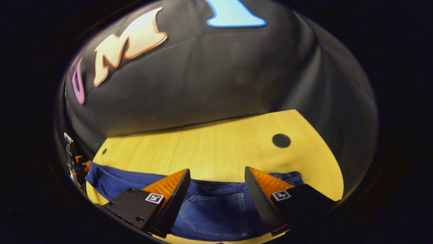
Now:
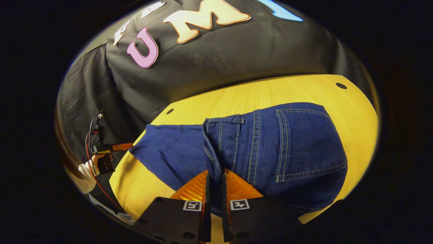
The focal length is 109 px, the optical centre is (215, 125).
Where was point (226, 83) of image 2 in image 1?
[135, 127]
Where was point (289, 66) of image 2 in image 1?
[197, 108]
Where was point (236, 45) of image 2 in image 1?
[134, 88]
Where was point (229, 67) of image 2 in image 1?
[133, 113]
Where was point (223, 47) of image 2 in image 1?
[123, 92]
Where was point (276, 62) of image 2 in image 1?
[178, 106]
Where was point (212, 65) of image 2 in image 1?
[120, 111]
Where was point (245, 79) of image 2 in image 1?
[149, 124]
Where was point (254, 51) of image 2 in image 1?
[151, 94]
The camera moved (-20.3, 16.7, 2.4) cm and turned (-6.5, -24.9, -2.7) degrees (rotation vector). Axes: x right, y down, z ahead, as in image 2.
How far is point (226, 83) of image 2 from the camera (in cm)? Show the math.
Match in image 1: (135, 127)
Lens distortion: too large to triangulate
Depth by eye ≈ 46.2 cm
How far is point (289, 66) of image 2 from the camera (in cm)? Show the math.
Match in image 1: (197, 108)
Lens distortion: too large to triangulate
Depth by eye ≈ 30.1 cm
